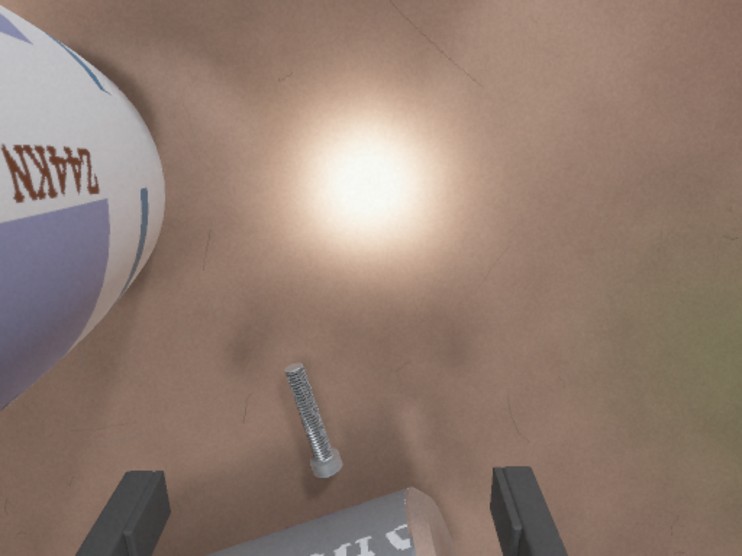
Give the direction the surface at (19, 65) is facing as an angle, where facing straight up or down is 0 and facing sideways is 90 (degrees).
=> 87
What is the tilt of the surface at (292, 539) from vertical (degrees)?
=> 8
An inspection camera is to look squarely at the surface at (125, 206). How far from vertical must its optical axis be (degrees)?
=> 84
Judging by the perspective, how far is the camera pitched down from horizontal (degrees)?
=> 76
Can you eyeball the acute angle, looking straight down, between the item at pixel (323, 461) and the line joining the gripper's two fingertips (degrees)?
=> 75
